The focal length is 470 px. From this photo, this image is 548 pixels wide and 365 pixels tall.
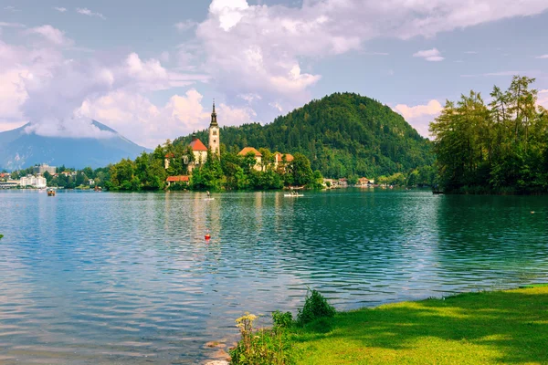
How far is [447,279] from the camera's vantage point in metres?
25.0

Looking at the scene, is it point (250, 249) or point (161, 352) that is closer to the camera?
point (161, 352)

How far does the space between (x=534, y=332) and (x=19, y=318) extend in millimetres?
18369

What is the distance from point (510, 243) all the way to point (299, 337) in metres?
30.0

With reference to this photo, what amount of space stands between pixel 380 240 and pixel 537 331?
28.5 metres

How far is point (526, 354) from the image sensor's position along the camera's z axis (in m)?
11.2

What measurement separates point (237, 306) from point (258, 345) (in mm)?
8968

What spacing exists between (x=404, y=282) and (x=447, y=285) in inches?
83.9

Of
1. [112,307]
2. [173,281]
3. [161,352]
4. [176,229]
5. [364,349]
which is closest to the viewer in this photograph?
[364,349]

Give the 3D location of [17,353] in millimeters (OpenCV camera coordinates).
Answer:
(-8140, 5441, 15031)

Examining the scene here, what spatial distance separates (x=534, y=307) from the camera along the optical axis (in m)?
15.8

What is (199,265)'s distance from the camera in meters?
30.3

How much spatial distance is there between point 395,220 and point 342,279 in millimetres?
37239

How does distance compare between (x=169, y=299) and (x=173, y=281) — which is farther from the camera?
(x=173, y=281)

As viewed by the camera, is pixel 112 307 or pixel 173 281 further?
pixel 173 281

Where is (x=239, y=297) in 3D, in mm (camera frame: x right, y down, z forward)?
(-1604, 5368, 22156)

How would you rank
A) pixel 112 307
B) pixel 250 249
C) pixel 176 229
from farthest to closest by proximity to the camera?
pixel 176 229 → pixel 250 249 → pixel 112 307

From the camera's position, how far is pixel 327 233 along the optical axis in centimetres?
4738

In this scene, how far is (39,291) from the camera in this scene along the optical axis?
2377cm

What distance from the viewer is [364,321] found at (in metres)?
15.4

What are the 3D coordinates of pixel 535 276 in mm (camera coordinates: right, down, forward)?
(13888, 4969, 25109)

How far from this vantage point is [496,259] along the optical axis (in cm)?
3066

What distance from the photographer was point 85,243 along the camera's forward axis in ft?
140
